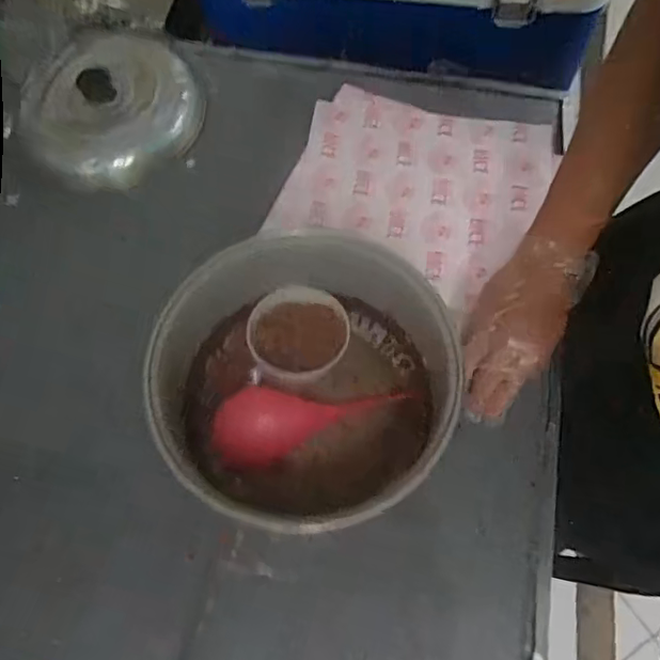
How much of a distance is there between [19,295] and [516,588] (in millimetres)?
579

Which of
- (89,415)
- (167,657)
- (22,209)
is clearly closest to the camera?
(167,657)

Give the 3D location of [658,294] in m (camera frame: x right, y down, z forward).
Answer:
(0.213, -0.023, 0.396)

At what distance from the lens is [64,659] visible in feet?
1.58

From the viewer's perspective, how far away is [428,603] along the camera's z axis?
1.669 feet

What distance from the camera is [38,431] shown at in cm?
53.0

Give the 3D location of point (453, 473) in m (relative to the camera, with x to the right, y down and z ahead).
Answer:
(0.113, 0.131, 0.557)

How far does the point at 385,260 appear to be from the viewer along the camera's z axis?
1.644 ft

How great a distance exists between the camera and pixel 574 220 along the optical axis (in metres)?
0.50

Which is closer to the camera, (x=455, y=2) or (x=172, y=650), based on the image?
(x=172, y=650)

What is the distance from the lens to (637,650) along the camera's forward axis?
3.842 feet

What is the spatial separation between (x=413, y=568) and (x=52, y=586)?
0.30 metres

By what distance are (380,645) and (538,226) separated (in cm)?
36.5

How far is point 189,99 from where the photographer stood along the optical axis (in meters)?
0.70

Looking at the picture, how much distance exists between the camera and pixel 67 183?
26.57 inches

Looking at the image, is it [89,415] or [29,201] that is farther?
[29,201]

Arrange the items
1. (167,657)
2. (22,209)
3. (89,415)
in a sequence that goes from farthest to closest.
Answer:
1. (22,209)
2. (89,415)
3. (167,657)

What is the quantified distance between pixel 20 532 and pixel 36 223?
13.48 inches

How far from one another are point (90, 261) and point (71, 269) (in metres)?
0.02

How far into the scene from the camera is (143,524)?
0.52 m

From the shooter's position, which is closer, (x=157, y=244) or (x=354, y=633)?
(x=354, y=633)

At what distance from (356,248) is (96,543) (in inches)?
12.80

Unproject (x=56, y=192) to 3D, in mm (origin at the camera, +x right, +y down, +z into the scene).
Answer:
(-304, -152, 676)
